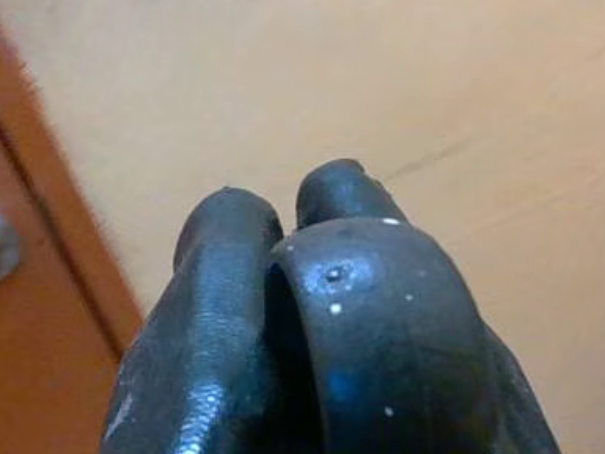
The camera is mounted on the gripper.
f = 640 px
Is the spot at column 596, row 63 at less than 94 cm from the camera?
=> yes
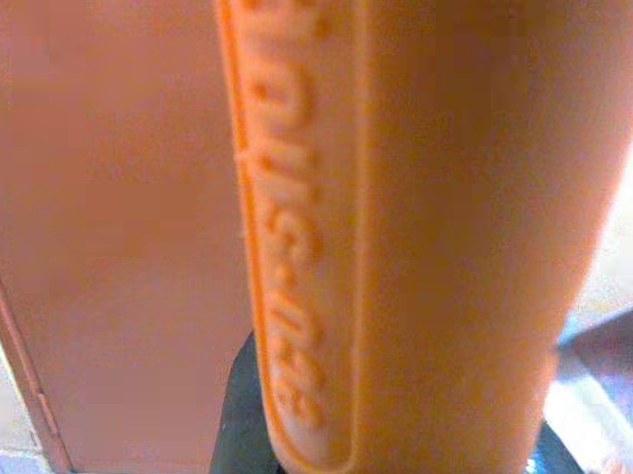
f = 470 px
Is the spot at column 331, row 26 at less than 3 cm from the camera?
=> no
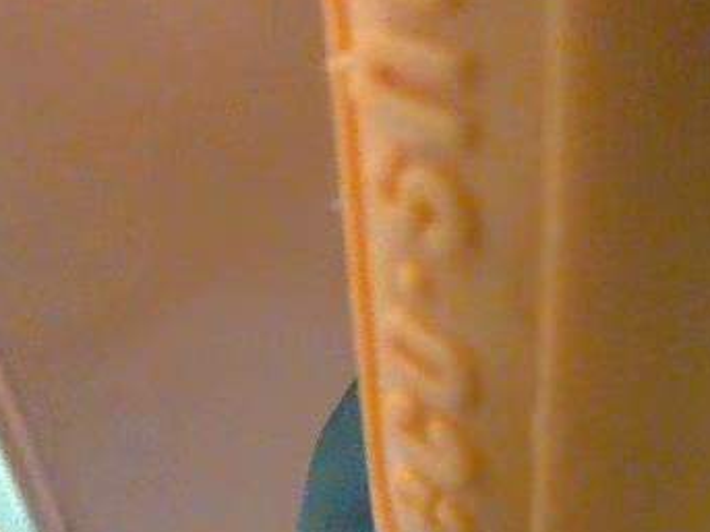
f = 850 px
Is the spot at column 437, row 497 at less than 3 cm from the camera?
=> no
